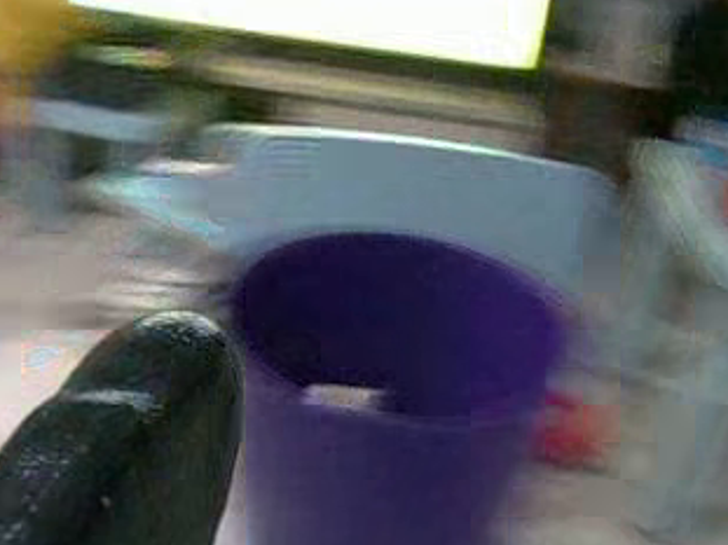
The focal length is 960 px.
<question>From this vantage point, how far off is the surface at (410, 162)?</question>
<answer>about 90.7 centimetres</answer>
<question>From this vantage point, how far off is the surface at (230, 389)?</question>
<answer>about 9.5 centimetres</answer>
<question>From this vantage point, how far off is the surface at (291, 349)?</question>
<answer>about 82.2 centimetres</answer>
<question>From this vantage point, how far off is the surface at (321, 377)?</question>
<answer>about 84.8 centimetres</answer>
